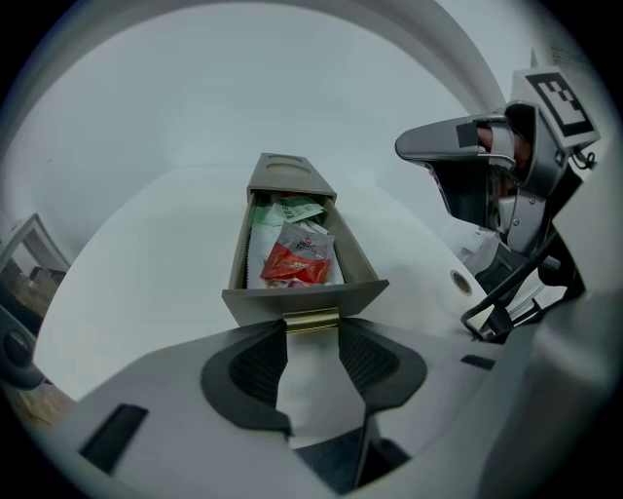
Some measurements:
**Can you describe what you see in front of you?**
A small drawer unit sits on a white table with its drawer pulled open, showing several packets inside. My gripper's dark jaws are at the drawer's front, around its handle. Another piece of robotic equipment with a black-and-white square marker is on the right.

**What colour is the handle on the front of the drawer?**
Gold or brass-coloured.

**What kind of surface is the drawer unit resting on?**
It is resting on a smooth white tabletop.

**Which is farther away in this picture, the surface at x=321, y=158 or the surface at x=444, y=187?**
the surface at x=321, y=158

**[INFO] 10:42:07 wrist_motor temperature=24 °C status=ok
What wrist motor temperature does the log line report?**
The log line reports a wrist motor temperature of 24 °C.

